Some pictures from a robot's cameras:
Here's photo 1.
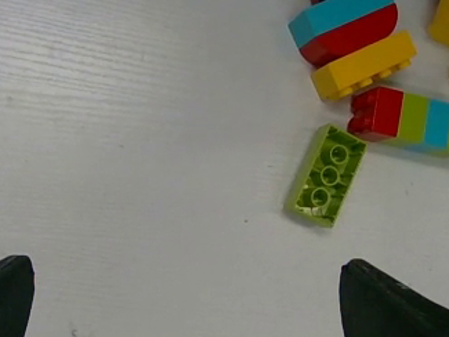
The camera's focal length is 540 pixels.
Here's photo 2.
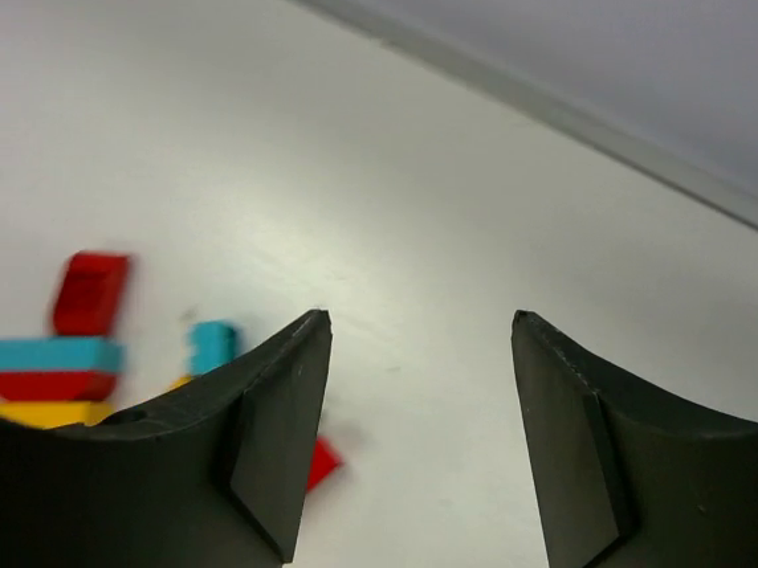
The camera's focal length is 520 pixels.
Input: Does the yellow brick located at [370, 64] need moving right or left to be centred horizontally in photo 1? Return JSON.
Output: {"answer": "left"}
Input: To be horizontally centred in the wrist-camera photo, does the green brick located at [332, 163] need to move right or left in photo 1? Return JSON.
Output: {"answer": "left"}
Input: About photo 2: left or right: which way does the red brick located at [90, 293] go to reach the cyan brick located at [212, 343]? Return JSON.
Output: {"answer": "right"}
